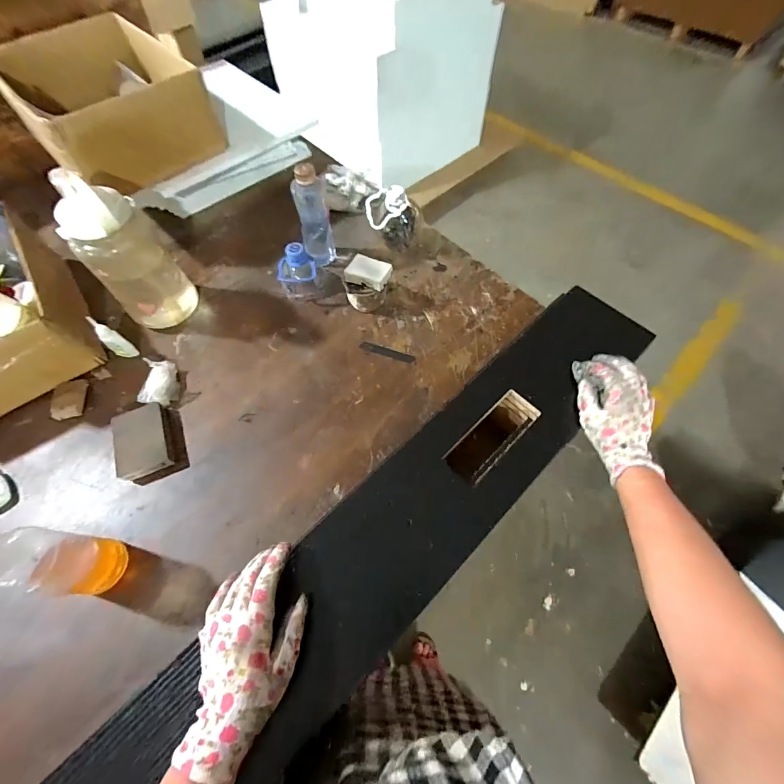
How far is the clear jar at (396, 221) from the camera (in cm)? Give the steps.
Opposite edges: (373, 193), (410, 246)
Real size ≈ 12.6 cm
Size in pixels = √((410 - 373)² + (246 - 193)²) = 65 px
Focal length ≈ 370 px
Depth = focal length · real size / size in pixels = 370 · 12.6 / 65 = 71.7 cm
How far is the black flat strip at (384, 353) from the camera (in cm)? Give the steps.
Opposite edges: (360, 345), (415, 360)
Real size ≈ 10.0 cm
Size in pixels = √((415 - 360)² + (360 - 345)²) = 57 px
Depth = focal length · real size / size in pixels = 370 · 10.0 / 57 = 64.9 cm
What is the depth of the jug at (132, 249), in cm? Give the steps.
Opposite edges: (50, 171), (189, 318)
Real size ≈ 31.0 cm
Size in pixels = √((189 - 50)² + (318 - 171)²) = 202 px
Depth = focal length · real size / size in pixels = 370 · 31.0 / 202 = 56.8 cm
